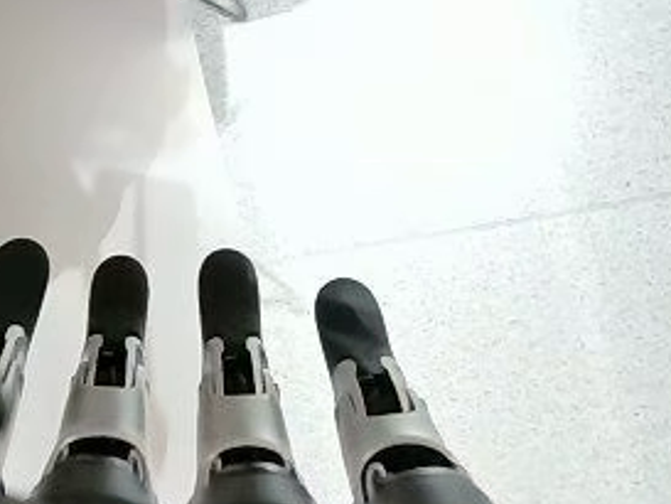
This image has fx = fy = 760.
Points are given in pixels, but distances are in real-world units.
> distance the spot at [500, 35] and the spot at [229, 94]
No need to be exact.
roughly 0.20 m
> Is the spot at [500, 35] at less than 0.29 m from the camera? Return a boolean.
False
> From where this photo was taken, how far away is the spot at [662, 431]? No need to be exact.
It's roughly 0.66 m from the lens.
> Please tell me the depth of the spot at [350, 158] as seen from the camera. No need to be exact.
0.61 m or so.
